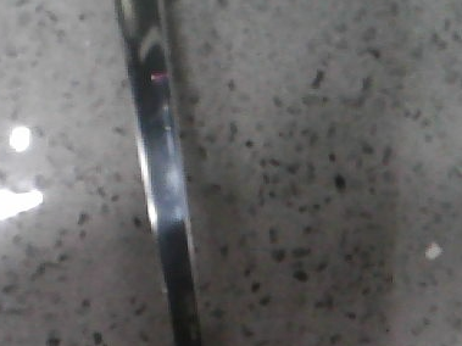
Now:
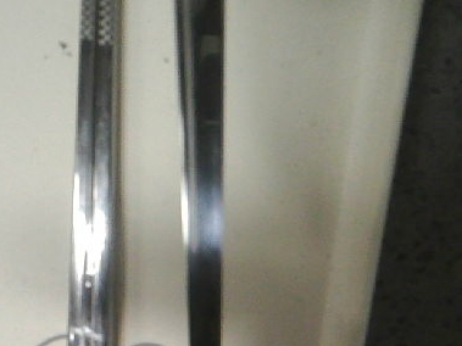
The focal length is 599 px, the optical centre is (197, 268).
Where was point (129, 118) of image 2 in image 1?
out of view
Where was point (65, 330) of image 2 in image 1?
out of view
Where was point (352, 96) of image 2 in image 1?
out of view
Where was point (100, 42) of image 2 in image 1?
out of view
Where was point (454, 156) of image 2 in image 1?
out of view
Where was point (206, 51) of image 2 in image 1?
moved
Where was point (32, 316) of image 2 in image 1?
out of view
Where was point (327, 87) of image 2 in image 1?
out of view
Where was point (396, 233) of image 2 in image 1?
out of view
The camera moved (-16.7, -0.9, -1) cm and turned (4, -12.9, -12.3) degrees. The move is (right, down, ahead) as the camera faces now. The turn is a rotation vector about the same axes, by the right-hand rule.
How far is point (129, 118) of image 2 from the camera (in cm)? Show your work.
In image 1: out of view, so can't triangulate
Depth ~ 14.5 cm
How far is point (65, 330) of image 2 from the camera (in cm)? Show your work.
In image 1: out of view, so can't triangulate
Depth ~ 16.2 cm
